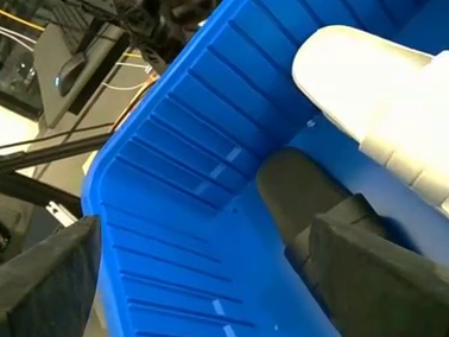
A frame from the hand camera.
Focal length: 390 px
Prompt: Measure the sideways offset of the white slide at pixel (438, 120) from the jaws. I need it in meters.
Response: 0.179 m to the right.

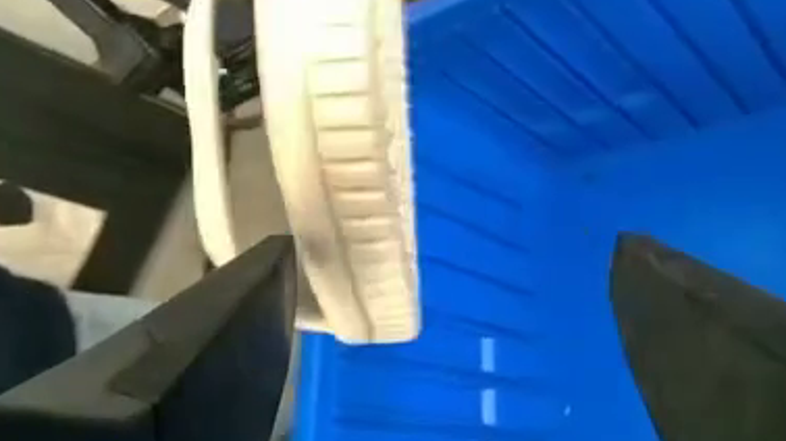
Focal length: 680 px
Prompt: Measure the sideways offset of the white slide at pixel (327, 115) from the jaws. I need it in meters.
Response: 0.022 m to the left.

